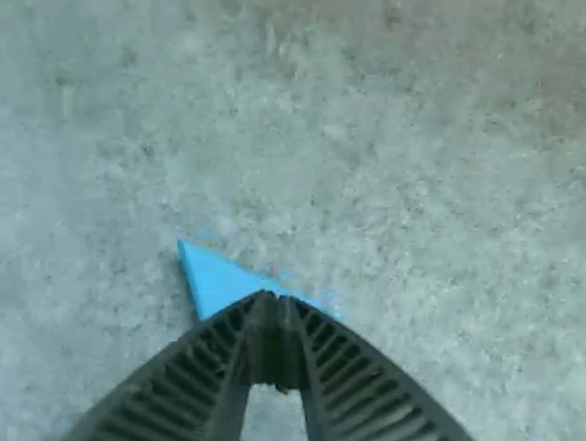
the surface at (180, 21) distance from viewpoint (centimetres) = 19.2
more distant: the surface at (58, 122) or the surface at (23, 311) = surface at (58, 122)
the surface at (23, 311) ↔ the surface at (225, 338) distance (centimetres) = 6.8
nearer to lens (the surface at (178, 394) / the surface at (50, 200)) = surface at (178, 394)
